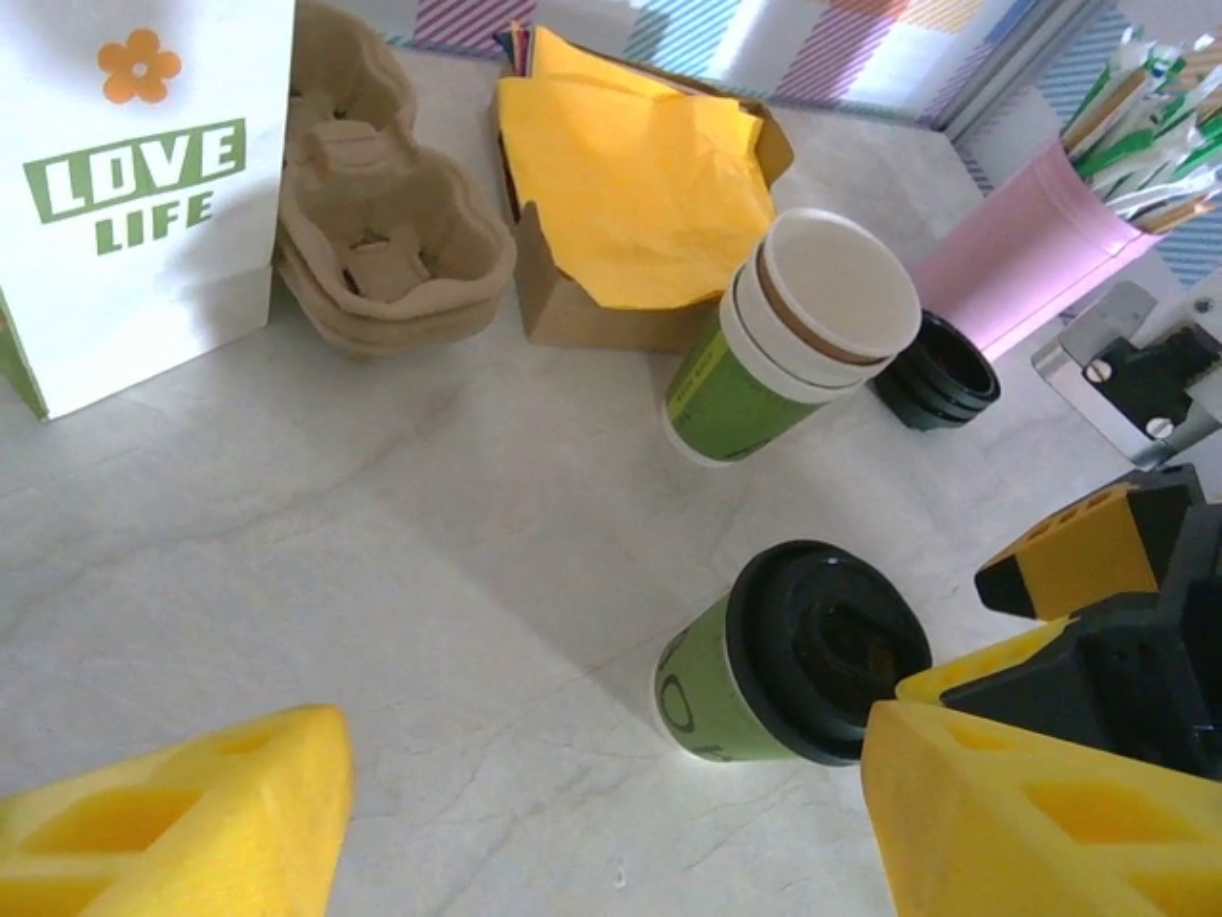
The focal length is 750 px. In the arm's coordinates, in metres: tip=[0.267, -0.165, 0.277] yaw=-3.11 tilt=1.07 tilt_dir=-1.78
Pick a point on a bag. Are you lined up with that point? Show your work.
Bag: at (134, 191)
Spot straight below the gripper: (347, 874)
Offset right in the picture ~ -0.123 m
Offset up in the picture ~ 0.204 m
Picture right, in the arm's axes = (cos(yaw), sin(yaw)) = (cos(-3.11), sin(-3.11)) = (-1.000, -0.032)
Picture up, in the arm's axes = (-sin(yaw), cos(yaw)) = (0.032, -1.000)
Move = offset right * picture right + offset up * picture up = -0.123 * (-1.000, -0.032) + 0.204 * (0.032, -1.000) = (0.130, -0.200) m
Target = tip + move = (0.267, -0.165) + (0.130, -0.200) = (0.397, -0.365) m
Length of the move = sqrt(0.130**2 + (-0.200)**2) = 0.239 m
Lined up (within 0.02 m)? 0.239 >= 0.02, so no
